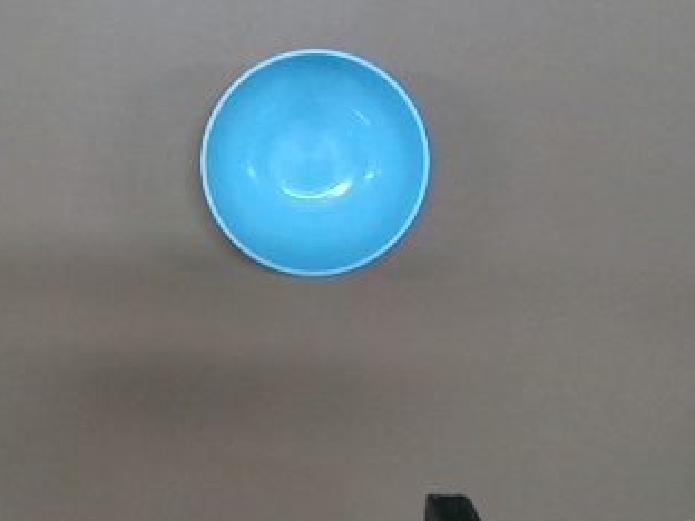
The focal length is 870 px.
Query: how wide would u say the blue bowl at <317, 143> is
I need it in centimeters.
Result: 13.4
